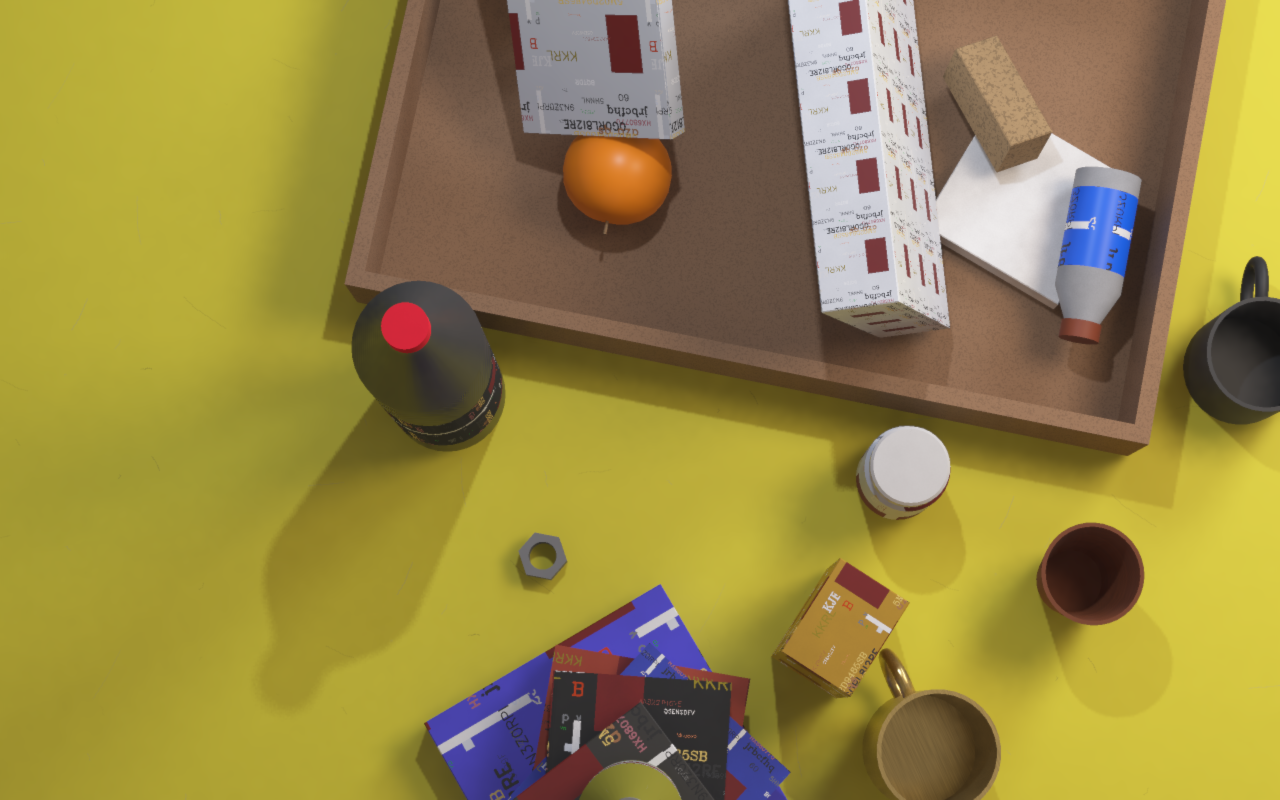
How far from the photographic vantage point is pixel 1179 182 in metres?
1.70

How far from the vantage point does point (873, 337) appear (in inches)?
69.17

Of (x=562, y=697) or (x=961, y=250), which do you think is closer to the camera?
(x=562, y=697)

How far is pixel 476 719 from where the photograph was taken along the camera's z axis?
5.531 feet

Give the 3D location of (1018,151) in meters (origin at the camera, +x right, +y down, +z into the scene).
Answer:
(0.282, -0.185, 1.713)

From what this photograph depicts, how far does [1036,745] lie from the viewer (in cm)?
171.7

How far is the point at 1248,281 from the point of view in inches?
68.37

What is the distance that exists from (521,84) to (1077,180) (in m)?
0.42

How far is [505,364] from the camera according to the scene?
5.769 ft

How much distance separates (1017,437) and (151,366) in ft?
2.18

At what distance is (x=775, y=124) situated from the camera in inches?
70.09

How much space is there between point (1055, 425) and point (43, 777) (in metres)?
0.80

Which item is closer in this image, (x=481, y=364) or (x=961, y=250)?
(x=481, y=364)

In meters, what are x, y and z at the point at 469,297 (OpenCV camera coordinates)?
(-0.125, -0.075, 1.690)

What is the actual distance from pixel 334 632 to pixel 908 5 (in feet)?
2.10

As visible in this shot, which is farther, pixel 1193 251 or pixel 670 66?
pixel 1193 251

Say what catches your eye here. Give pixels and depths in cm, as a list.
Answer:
- nut (535, 542): 172.3 cm

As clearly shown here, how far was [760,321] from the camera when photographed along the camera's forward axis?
5.771 ft
